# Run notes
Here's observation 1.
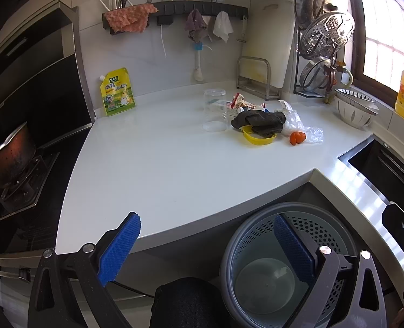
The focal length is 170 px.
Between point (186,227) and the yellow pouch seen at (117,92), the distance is 0.589 m.
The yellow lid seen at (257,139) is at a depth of 0.327 m.
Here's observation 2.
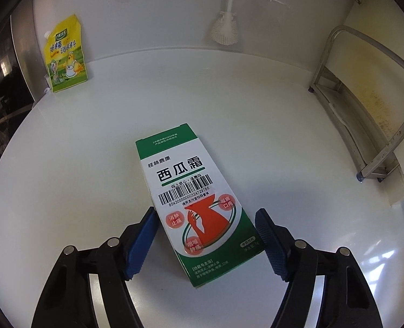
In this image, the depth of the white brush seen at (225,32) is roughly 0.210 m.
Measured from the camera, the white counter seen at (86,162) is 0.150 m away.
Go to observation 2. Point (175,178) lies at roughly 0.114 m from the camera.
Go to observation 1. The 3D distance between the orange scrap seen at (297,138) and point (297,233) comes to 0.318 m.
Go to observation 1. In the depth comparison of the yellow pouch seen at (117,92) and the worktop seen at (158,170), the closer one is the worktop.
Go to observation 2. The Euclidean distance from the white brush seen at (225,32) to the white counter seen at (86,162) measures 0.278 m.
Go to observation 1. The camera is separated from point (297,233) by 0.078 m.
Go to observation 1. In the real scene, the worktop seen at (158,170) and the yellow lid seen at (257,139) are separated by 0.205 m, point to point.
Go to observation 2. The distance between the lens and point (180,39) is 0.235 m.
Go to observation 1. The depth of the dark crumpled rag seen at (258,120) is 0.338 m.
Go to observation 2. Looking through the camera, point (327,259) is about 0.057 m away.
